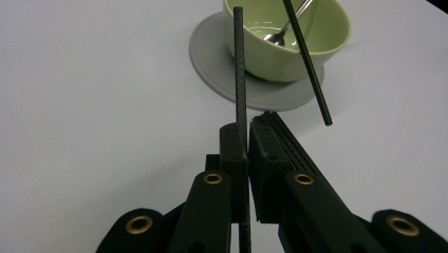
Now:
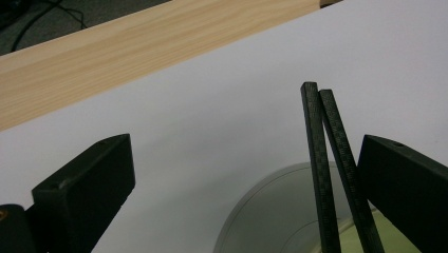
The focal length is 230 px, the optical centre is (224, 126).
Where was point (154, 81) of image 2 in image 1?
out of view
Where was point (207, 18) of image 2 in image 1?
out of view
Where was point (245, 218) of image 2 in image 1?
[207, 25]
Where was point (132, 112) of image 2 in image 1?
out of view
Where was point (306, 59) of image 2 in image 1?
out of view
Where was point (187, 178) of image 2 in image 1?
[172, 12]
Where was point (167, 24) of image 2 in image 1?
out of view
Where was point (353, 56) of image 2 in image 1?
out of view
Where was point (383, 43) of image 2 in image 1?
out of view
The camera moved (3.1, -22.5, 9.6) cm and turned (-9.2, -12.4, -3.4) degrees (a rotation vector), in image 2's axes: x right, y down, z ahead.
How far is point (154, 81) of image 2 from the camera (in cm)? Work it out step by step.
Same point in image 1: out of view, so can't triangulate
Depth by eye ≈ 19.5 cm
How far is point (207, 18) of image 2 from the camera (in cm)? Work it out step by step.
Same point in image 1: out of view, so can't triangulate
Depth by eye ≈ 24.6 cm
